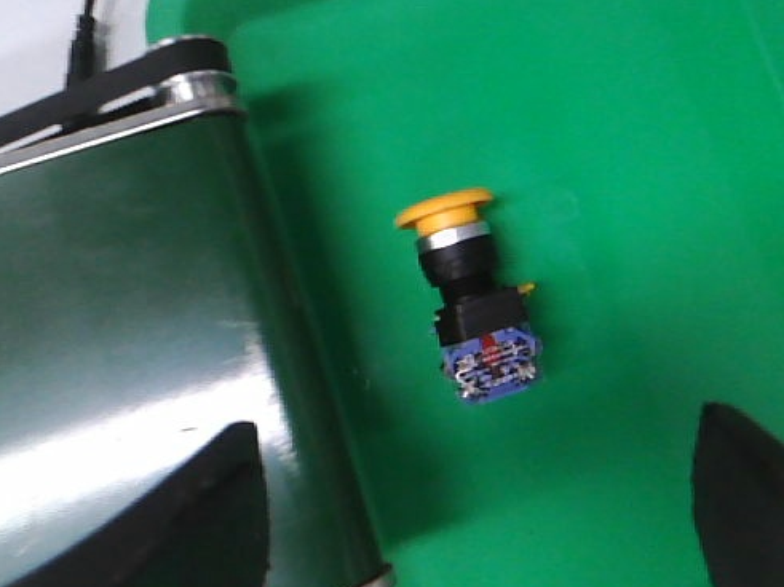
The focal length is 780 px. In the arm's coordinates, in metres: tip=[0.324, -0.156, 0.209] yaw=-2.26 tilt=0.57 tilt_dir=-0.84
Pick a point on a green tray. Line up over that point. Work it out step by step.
Green tray: at (641, 66)
Going straight down, the gripper lands at: (444, 445)
Error right in the picture: about 0.084 m
Error up in the picture: about 0.154 m
Picture right, in the arm's axes = (cos(yaw), sin(yaw)) = (cos(-2.26), sin(-2.26)) = (-0.636, -0.772)
Picture up, in the arm's axes = (-sin(yaw), cos(yaw)) = (0.772, -0.636)
Move = error right * picture right + error up * picture up = 0.084 * (-0.636, -0.772) + 0.154 * (0.772, -0.636) = (0.065, -0.163) m
New position = tip + move = (0.324, -0.156) + (0.065, -0.163) = (0.389, -0.319) m
Distance to move = sqrt(0.065^2 + (-0.163)^2) = 0.175 m
Lined up to begin with (within 0.02 m)? 0.175 >= 0.02, so no
